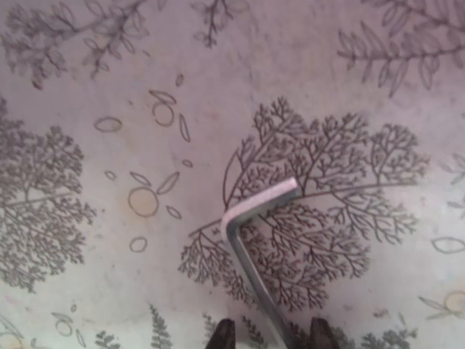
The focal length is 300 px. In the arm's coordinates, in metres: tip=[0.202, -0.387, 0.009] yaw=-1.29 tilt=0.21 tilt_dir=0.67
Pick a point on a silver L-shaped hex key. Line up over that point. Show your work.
Silver L-shaped hex key: pixel (257, 206)
Spot straight below the gripper: (271, 329)
Offset right in the image ≈ -0.004 m
Offset up in the image ≈ 0.039 m
Image right, in the arm's axes = (cos(yaw), sin(yaw)) = (cos(-1.29), sin(-1.29)) = (0.277, -0.961)
Image up, in the arm's axes = (-sin(yaw), cos(yaw)) = (0.961, 0.277)
Move = offset right × image right + offset up × image up = -0.004 × (0.277, -0.961) + 0.039 × (0.961, 0.277) = (0.036, 0.015) m
Goal = tip + move = (0.202, -0.387) + (0.036, 0.015) = (0.238, -0.372) m
Distance to move = √(0.036² + 0.015²) = 0.039 m
Lined up before the move (within 0.02 m)? 0.039 ≥ 0.02, so no
